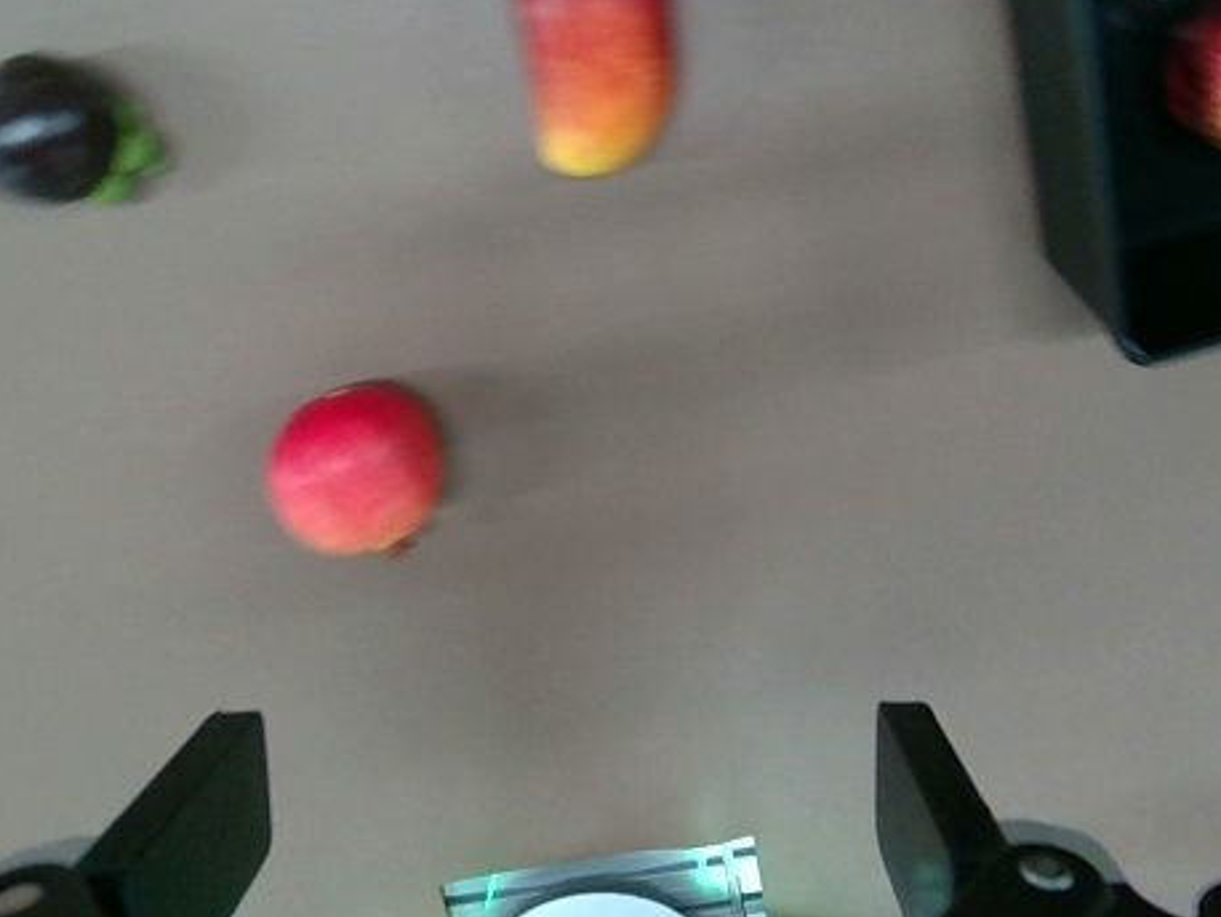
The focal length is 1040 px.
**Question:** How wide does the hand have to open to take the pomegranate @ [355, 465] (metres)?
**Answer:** I'd put it at 0.082 metres.

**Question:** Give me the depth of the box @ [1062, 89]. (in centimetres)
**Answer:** Looks like 41.1 centimetres.

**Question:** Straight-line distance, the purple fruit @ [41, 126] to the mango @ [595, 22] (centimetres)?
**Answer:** Looks like 22.6 centimetres.

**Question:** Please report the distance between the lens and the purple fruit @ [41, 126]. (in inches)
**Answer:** Depth: 16.2 inches.

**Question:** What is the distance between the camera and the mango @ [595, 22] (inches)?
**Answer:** The mango @ [595, 22] sits about 15.8 inches away.

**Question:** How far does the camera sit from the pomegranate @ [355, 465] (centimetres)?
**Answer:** 46.1 centimetres or so.

